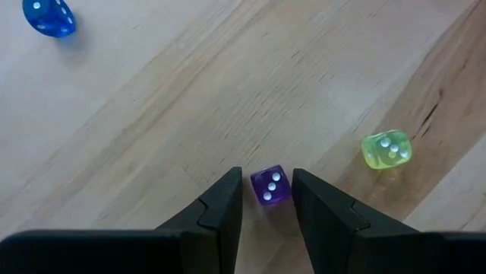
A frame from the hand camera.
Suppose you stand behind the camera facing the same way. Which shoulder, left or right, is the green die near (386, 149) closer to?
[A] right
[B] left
[A] right
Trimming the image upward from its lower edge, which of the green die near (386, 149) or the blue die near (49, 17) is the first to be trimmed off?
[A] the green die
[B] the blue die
[A] the green die
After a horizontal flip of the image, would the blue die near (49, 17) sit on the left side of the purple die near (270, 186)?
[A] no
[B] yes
[A] no
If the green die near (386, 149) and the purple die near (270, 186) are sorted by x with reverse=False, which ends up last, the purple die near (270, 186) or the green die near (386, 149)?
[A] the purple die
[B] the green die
[B] the green die
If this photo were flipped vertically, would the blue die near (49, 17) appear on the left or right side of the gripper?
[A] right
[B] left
[B] left
